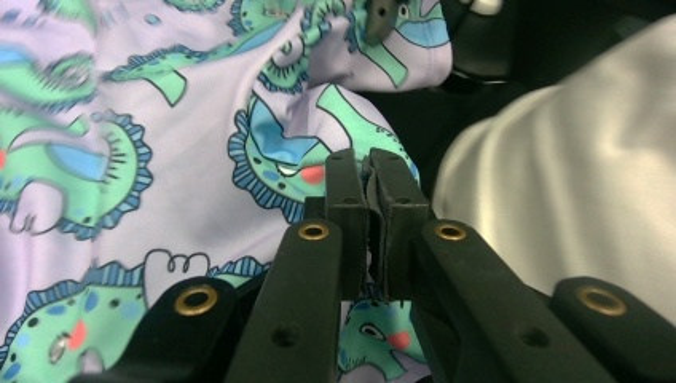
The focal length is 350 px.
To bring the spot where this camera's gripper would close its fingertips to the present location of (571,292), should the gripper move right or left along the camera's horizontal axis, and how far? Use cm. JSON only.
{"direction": "right", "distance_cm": 3.2}

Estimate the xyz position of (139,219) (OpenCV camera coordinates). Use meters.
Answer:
(-0.064, 0.009, 0.111)

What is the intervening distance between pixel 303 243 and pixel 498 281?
0.038m

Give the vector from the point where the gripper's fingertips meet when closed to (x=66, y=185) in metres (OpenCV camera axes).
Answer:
(-0.103, -0.004, 0.006)

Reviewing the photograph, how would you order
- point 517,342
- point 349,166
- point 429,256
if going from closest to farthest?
point 517,342 → point 429,256 → point 349,166

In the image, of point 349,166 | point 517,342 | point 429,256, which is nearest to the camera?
point 517,342

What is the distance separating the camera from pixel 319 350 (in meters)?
0.050

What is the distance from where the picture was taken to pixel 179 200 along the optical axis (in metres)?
0.114

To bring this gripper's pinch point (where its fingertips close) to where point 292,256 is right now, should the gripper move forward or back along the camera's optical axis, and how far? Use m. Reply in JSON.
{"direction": "back", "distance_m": 0.042}

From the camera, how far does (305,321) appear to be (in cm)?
5.4

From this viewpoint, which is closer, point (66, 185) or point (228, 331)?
point (228, 331)

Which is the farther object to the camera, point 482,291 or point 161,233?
point 161,233

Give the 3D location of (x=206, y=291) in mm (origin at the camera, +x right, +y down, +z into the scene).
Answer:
(-24, 18, 63)

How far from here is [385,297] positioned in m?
0.089

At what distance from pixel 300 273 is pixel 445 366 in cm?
3.4

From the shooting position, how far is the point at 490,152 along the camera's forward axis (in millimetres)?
228

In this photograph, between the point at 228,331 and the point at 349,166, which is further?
the point at 349,166

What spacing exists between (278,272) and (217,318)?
0.043 feet

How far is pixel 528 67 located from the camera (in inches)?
18.80

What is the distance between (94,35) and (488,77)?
0.511m

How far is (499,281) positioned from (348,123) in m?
0.061

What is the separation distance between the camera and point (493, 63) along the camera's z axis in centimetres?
51.4

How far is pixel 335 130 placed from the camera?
0.336 ft

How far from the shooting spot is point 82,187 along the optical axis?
0.380 ft

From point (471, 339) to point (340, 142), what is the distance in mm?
63

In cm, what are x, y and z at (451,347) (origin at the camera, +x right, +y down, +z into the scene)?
(2.3, 3.1, 6.9)

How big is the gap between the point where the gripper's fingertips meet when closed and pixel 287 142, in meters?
0.035
